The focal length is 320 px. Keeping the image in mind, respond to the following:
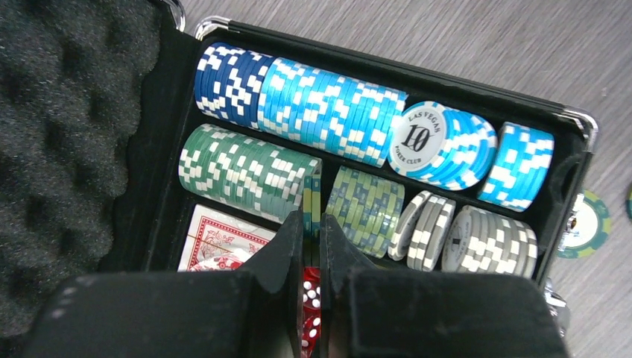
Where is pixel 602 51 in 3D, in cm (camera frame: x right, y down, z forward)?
(15.5, -6.9, 17.3)

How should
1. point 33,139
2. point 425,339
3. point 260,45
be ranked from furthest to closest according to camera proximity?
point 260,45 > point 33,139 > point 425,339

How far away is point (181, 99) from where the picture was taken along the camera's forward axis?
0.564 ft

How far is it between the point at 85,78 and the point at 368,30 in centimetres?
15.0

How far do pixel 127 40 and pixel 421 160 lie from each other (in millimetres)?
154

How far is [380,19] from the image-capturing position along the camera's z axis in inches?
7.51

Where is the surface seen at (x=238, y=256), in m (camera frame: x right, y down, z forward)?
(-0.044, 0.043, 0.181)

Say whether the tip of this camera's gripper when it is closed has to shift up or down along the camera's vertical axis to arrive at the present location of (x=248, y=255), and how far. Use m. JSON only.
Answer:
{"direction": "down", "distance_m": 0.024}

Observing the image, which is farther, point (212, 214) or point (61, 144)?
point (212, 214)

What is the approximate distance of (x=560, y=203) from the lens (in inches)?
5.61

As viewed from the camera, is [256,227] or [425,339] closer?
[425,339]

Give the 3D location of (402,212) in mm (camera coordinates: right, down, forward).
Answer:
(41, 15, 153)

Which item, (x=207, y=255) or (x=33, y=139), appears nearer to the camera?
(x=33, y=139)

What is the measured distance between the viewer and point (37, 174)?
5.49 inches

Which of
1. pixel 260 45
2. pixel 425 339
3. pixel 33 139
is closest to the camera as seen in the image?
pixel 425 339

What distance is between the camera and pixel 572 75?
0.176 metres

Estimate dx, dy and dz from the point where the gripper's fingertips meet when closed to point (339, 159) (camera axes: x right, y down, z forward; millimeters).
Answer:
(15, -29, 20)

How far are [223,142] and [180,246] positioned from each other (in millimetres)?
71

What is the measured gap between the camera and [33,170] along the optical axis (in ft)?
0.453

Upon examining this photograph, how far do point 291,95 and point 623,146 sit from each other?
18.1cm

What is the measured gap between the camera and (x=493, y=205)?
0.160 metres

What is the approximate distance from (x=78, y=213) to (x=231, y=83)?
0.100 metres

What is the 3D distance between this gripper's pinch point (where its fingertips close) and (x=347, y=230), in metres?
0.020

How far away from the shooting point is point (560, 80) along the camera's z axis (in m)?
0.177

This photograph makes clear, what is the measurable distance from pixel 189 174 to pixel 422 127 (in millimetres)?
121

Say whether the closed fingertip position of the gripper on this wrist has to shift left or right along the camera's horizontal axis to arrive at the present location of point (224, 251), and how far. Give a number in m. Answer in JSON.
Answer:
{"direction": "left", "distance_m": 0.049}

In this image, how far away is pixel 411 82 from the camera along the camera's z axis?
16.0 centimetres
